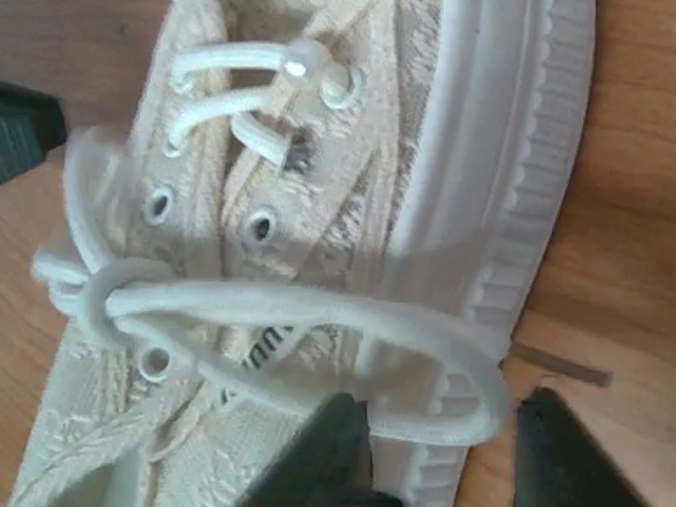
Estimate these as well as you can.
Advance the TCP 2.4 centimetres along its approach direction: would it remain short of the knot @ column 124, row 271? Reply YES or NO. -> YES
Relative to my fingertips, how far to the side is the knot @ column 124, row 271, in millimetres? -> left: 60
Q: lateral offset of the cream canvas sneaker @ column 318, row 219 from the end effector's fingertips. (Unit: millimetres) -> left: 22
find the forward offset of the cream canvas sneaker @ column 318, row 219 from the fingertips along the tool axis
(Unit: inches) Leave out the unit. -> 1.4
